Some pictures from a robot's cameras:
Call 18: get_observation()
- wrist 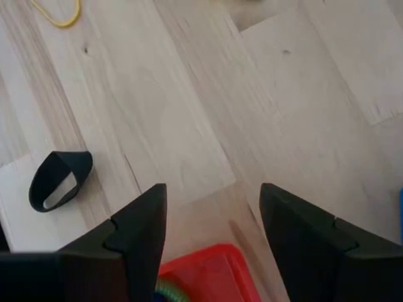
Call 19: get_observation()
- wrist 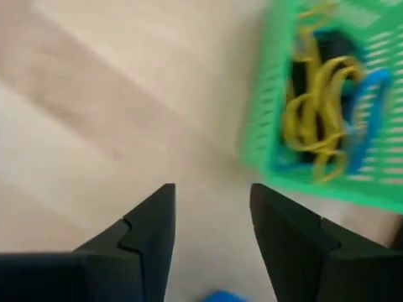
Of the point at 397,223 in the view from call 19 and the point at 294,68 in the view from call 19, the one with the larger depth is the point at 397,223 in the view from call 19.
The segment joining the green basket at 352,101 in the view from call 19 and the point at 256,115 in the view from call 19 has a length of 69 millimeters.
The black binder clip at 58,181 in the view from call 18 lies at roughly 206 millimeters from the camera.
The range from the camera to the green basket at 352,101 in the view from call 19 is 189 millimeters.
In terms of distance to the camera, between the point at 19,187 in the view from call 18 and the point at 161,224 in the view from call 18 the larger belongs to the point at 19,187 in the view from call 18.
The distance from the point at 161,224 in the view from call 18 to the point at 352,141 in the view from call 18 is 151 millimeters.
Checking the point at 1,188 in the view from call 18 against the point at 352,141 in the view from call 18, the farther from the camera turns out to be the point at 1,188 in the view from call 18.
